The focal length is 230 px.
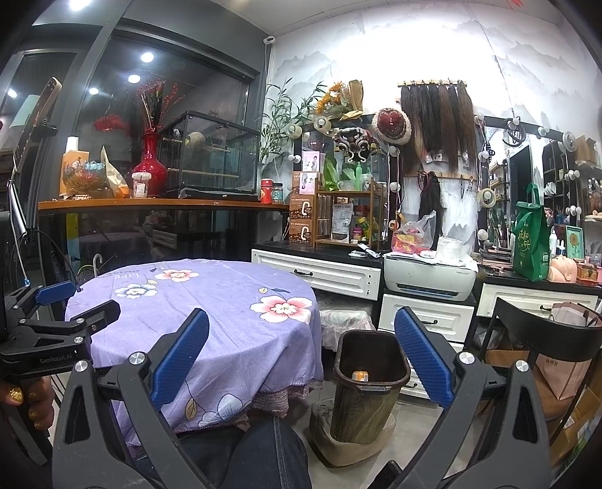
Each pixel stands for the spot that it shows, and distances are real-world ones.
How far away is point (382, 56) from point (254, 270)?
66.14 inches

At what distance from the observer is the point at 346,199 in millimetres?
1308

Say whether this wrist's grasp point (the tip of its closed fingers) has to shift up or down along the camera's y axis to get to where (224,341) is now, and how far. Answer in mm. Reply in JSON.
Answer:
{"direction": "down", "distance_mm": 140}

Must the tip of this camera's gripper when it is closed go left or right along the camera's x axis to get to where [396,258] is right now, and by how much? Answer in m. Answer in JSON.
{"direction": "right", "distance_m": 0.392}

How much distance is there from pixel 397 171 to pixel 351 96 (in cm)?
58.3

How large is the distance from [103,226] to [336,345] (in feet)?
6.089

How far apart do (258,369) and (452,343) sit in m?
0.884

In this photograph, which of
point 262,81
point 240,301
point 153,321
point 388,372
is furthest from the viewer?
point 262,81

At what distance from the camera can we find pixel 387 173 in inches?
48.71

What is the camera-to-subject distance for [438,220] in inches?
44.00

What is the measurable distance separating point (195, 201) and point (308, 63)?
1517mm

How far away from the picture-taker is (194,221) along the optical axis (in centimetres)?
204.1

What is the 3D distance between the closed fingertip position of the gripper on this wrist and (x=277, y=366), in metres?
0.324

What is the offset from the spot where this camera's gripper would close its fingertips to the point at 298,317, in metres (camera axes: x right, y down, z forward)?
(-0.008, 0.130, 0.372)

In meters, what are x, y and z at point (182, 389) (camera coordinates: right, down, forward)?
(-0.189, 0.233, 0.278)

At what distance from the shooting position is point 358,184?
4.033 ft

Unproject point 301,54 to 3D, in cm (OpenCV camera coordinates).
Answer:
(0.6, -167.9, 155.1)

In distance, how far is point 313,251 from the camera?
1.206 m

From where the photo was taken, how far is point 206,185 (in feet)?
4.148

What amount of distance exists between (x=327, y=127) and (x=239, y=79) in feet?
3.612

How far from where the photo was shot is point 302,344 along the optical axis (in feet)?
1.517

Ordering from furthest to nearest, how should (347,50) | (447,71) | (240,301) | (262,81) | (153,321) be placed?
(262,81) > (347,50) > (447,71) > (240,301) > (153,321)

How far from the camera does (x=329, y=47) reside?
140.5 centimetres

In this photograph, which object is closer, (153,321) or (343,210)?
(153,321)

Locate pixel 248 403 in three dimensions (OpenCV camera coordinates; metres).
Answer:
(-0.094, 0.285, 0.332)

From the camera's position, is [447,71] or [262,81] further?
[262,81]

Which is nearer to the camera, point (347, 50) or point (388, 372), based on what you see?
point (388, 372)
